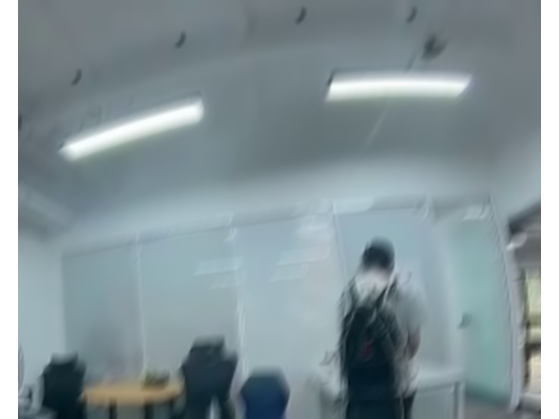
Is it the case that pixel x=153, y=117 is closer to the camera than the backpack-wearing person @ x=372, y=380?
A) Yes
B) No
B
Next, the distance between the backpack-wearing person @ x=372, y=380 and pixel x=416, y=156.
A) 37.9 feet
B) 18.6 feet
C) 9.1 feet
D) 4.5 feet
C
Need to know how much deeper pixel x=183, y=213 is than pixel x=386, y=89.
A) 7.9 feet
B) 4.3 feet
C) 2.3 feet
C
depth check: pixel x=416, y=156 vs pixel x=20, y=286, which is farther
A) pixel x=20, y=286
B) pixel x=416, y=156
B
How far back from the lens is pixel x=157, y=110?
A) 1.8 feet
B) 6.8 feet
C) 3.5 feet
B
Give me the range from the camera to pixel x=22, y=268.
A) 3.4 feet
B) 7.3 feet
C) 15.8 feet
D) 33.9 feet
B
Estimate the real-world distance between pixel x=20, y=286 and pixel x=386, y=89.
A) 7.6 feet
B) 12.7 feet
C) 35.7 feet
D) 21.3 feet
B
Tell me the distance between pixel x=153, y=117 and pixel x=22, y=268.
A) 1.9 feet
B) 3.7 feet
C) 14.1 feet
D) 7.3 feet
D
